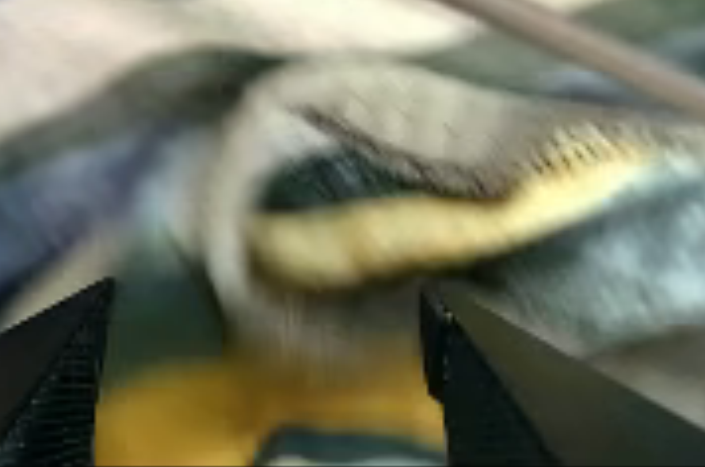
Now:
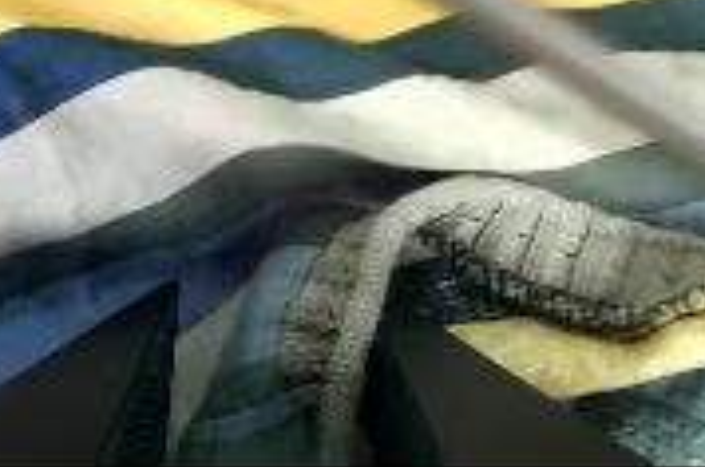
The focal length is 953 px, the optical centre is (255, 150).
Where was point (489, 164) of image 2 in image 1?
[366, 46]
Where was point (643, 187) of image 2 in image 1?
[512, 61]
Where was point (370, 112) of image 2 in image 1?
[249, 7]
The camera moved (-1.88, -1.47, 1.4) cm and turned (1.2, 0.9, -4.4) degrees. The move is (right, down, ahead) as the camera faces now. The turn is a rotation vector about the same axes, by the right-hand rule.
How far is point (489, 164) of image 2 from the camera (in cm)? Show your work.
In image 1: (366, 46)
Lens distortion: small
With the camera's turn undone = (366, 46) rotated by (-1.2, -0.9, 4.4) degrees = (358, 75)
Disparity in x = 358 − 489 = -131 px
Pixels from centre = 358 − 255 = 103 px
Depth = (focal length × move right − pixels from centre × move ahead) / disparity = (953 × (-1.88) − 103 × 1.4) / (-131) = (-1791.64 − 144.2) / (-131) = -1935.84 / (-131) = 14.8 cm
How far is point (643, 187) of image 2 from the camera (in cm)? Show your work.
In image 1: (512, 61)
Lens distortion: small
With the camera's turn undone = (512, 61) rotated by (-1.2, -0.9, 4.4) degrees = (501, 101)
Disparity in x = 501 − 643 = -142 px
Pixels from centre = 501 − 255 = 246 px
Depth = (focal length × move right − pixels from centre × move ahead) / disparity = (953 × (-1.88) − 246 × 1.4) / (-142) = (-1791.64 − 344.4) / (-142) = -2136.04 / (-142) = 15.0 cm
